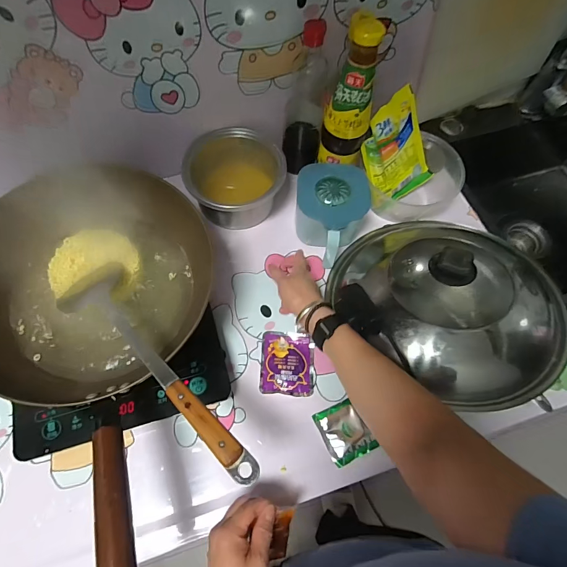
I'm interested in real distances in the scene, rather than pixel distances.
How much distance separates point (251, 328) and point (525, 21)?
688 mm

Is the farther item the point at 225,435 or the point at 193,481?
the point at 193,481

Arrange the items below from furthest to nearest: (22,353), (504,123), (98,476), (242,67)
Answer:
(504,123), (242,67), (22,353), (98,476)

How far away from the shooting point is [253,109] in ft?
2.056

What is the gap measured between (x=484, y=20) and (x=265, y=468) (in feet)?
2.569

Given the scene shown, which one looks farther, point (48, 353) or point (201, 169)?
point (201, 169)

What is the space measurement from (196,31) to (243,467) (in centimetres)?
51.9

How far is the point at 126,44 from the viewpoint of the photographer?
445mm

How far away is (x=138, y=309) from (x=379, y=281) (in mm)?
354

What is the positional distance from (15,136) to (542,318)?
77.5 cm

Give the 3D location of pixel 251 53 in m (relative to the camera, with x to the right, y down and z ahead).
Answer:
(-0.046, -0.328, 0.512)

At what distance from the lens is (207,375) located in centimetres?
46.7

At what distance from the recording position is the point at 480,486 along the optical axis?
0.867ft

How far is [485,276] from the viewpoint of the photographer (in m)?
0.550

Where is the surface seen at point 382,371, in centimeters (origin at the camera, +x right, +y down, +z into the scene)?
(10.6, 9.6, 38.6)

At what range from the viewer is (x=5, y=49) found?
1.328 feet

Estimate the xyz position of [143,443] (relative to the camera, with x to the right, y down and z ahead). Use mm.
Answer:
(-192, 220, 469)

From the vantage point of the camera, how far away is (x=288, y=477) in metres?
0.456

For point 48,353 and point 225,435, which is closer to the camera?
point 225,435

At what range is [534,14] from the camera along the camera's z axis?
61.9cm

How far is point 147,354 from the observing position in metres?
0.382

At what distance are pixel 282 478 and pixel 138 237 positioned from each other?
0.390 m

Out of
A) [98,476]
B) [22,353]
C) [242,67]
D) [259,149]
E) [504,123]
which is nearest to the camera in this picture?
[98,476]
